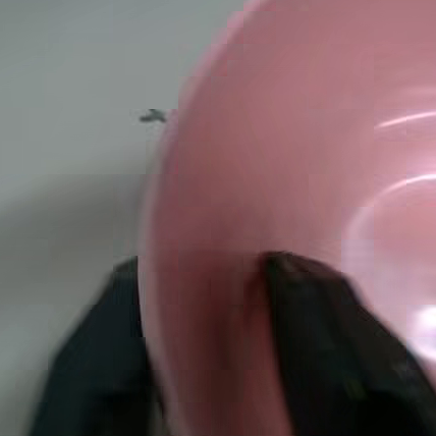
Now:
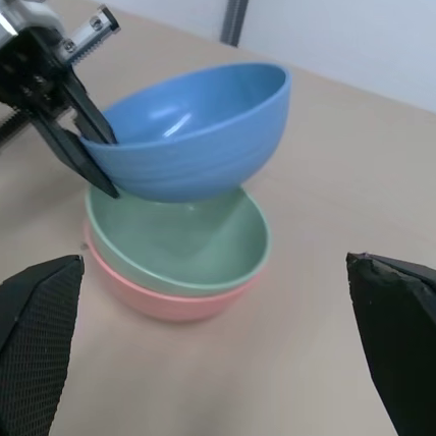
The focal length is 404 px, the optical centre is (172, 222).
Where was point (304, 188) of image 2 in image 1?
out of view
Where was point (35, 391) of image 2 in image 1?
on the gripper
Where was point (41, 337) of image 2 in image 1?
on the gripper
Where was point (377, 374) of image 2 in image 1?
on the gripper
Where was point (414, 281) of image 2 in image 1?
on the gripper
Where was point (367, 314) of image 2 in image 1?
on the gripper
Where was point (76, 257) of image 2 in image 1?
on the gripper
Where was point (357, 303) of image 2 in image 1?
on the gripper
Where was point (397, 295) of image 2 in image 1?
on the gripper
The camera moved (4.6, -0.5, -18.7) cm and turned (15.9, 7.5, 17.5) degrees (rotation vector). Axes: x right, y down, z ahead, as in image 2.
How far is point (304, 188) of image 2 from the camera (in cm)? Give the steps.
Same point in image 1: out of view, so can't triangulate
Estimated depth ≈ 43.1 cm
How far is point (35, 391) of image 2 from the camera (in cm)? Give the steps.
Same point in image 1: it moves with the camera, so can't triangulate
Estimated depth ≈ 7.1 cm
